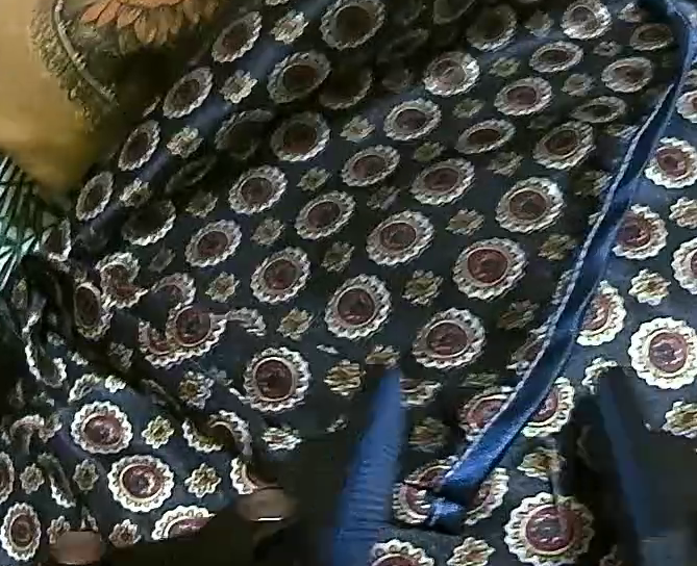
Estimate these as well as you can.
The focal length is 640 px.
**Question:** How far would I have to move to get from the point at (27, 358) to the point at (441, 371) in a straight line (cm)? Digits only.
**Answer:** 13.3

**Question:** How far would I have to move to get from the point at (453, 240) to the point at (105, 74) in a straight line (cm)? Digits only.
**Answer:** 13.5

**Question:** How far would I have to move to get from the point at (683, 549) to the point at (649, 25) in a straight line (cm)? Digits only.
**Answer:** 19.2

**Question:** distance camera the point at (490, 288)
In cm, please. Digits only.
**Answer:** 16.0

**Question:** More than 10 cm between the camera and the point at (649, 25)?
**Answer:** yes

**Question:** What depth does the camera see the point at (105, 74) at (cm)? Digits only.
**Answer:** 20.8

